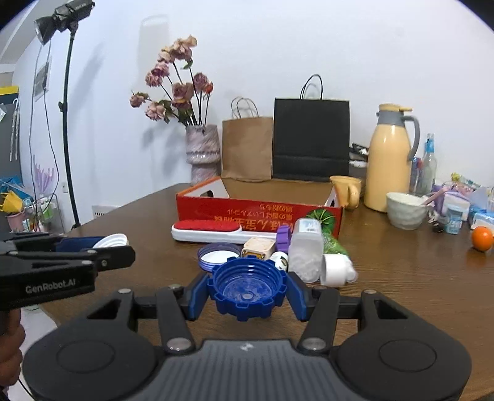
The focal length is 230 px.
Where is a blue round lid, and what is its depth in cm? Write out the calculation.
Pixel: (246, 287)
Opposite edges: (209, 292), (285, 283)
Apparent size = sqrt((285 - 209)**2 + (292 - 283)**2) = 77 px
True size ~ 4.3 cm
Distance from the camera = focal length * true size / apparent size = 230 * 4.3 / 77 = 12.8 cm
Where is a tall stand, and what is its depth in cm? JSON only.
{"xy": [65, 148], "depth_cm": 73.6}
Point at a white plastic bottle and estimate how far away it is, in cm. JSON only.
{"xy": [306, 247], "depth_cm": 28.2}
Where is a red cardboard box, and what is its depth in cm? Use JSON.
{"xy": [261, 206], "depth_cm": 40.7}
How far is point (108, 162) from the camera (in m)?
1.107
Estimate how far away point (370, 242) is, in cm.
40.0
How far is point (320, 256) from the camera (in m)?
0.275
